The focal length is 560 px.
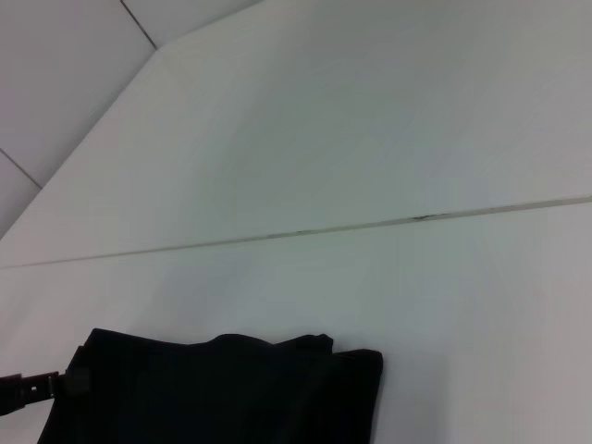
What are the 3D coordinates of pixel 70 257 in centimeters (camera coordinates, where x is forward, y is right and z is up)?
(70.6, -28.8, -4.3)

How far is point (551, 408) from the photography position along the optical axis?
28.6cm

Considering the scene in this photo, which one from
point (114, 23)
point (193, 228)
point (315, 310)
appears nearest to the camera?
point (315, 310)

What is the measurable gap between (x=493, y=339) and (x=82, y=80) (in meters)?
0.95

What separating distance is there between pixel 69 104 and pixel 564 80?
85.9cm

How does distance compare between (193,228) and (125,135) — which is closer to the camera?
(193,228)

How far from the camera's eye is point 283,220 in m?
0.52

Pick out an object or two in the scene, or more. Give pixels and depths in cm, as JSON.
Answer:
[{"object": "shirt", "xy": [223, 389], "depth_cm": 39.9}]

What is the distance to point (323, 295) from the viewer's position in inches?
16.73

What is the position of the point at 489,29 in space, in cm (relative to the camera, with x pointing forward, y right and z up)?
(57.1, 19.0, 19.6)

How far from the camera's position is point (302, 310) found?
16.75 inches

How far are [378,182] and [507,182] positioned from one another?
0.372 feet

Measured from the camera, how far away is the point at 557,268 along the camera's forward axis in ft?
1.11

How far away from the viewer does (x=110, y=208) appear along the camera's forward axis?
0.74 m

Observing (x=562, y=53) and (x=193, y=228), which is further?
(x=193, y=228)

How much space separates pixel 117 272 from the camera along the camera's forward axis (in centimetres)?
61.5

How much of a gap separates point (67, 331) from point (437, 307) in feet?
1.31

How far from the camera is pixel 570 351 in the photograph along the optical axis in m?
0.30
